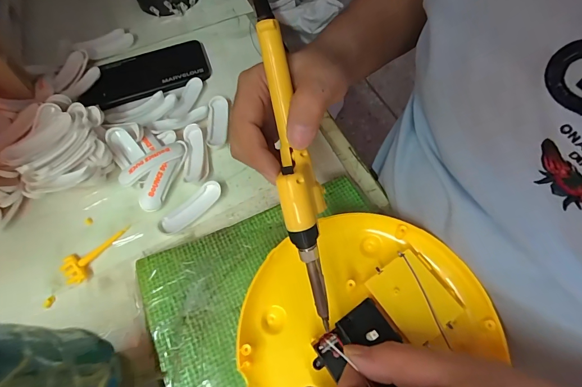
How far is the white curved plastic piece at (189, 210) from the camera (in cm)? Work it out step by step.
Edges: (163, 232), (220, 184)
Physical span: about 7.5 cm
Span in the image = sqrt((220 - 163)^2 + (232 - 184)^2) = 75 px
Focal length: about 330 px
Distance = focal length * physical span / span in the image = 330 * 7.5 / 75 = 33.0 cm
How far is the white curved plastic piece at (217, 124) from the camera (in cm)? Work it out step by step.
Edges: (219, 95), (216, 147)
Physical span: about 6.1 cm
Span in the image = sqrt((219 - 216)^2 + (147 - 95)^2) = 52 px
Distance = focal length * physical span / span in the image = 330 * 6.1 / 52 = 38.7 cm
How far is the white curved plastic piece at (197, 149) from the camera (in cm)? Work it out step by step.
Edges: (194, 123), (196, 183)
Physical span: about 6.6 cm
Span in the image = sqrt((196 - 194)^2 + (183 - 123)^2) = 60 px
Distance = focal length * physical span / span in the image = 330 * 6.6 / 60 = 36.3 cm
